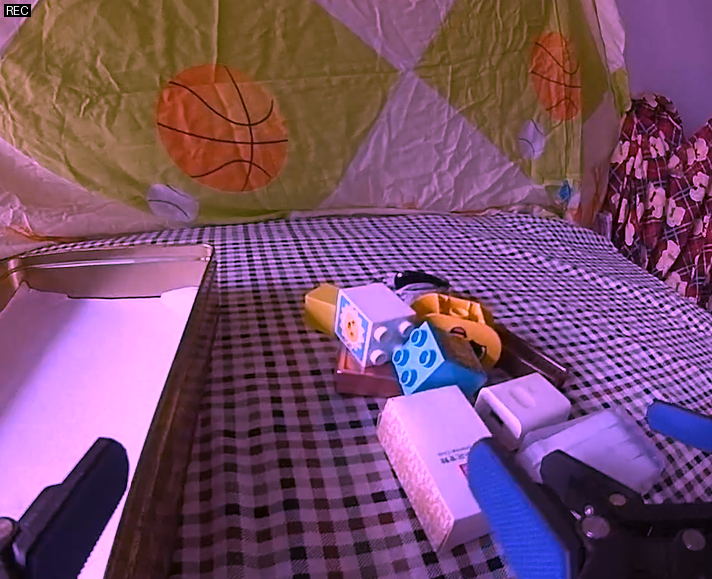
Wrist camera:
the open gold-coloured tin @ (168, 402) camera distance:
15 centimeters
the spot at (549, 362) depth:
26 centimeters
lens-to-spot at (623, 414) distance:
23 centimeters
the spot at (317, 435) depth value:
20 centimeters
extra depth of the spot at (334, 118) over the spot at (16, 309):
23 centimeters
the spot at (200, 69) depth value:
39 centimeters
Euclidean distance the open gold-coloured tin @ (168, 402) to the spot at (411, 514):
12 centimeters
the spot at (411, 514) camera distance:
16 centimeters
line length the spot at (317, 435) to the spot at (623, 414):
21 centimeters
